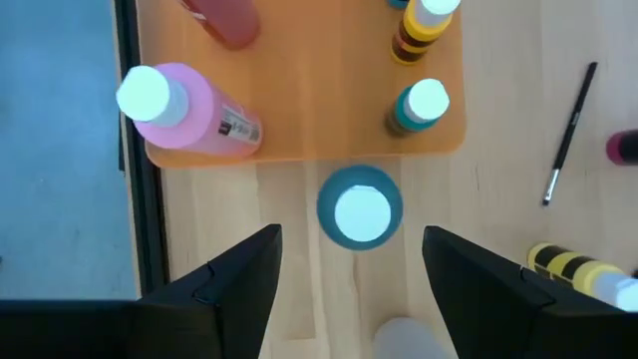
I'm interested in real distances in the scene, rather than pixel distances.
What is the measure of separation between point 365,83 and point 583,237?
25.9 cm

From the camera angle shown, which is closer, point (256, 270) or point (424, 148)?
point (256, 270)

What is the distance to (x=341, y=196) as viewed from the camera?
15.8 cm

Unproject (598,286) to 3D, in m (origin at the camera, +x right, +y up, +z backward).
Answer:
(0.200, -0.075, -0.231)

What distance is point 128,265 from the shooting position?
1189 mm

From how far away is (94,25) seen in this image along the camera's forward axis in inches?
46.20

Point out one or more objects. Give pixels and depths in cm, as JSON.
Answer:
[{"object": "blue-capped bottle", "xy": [360, 207], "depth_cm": 15.6}]

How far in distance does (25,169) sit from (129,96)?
146.0 cm

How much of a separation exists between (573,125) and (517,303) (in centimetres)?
32.3

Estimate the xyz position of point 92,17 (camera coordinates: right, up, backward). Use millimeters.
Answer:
(-845, 608, -1174)

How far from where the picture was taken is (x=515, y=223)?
31.2cm

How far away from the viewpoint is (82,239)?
1197mm

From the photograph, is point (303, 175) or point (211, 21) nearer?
point (211, 21)

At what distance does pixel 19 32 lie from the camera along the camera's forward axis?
3.890 ft

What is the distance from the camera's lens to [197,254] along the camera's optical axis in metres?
0.326

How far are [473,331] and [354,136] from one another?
252mm

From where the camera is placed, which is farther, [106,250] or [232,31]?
[106,250]

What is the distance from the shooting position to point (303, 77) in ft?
1.035
